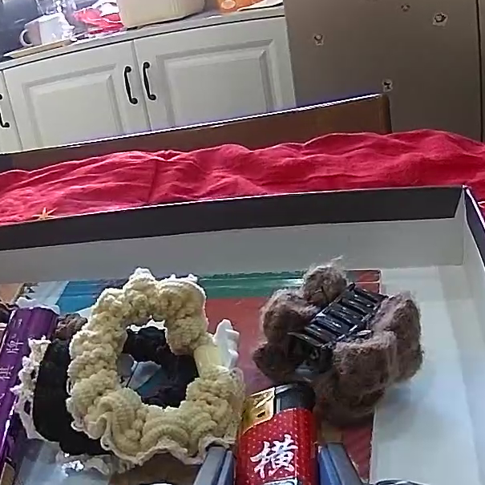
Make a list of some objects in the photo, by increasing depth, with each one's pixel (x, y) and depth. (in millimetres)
cream crochet scrunchie: [111, 413], 173 mm
brown scrunchie: [361, 369], 180 mm
black scrunchie: [51, 418], 184 mm
white mug: [48, 28], 1600 mm

